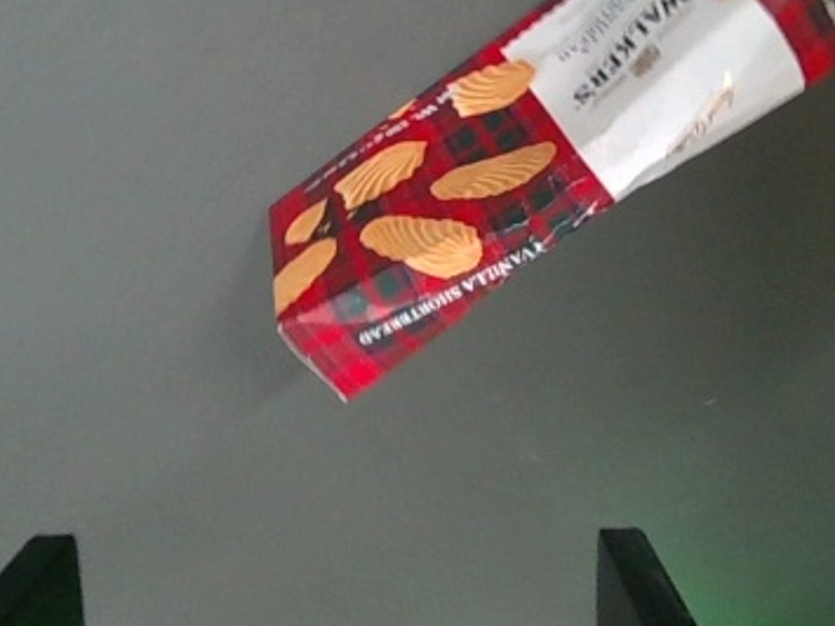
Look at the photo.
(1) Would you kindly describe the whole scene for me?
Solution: A red tartan box of Walker's vanilla shortbread, with a white label area and pictures of biscuits, lies on a plain grey surface and runs out of view at the upper right. Two dark gripper fingers show at the bottom edge, and there is a faint green tint in the lower right corner.
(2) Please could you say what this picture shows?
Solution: The picture shows a red plaid box of Walker's shortbread on a grey surface, with the tips of a dark gripper at the bottom.
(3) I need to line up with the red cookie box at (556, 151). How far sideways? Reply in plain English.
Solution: In the left-right direction, the red cookie box at (556, 151) is displaced from the claw by 6.6 centimetres right.
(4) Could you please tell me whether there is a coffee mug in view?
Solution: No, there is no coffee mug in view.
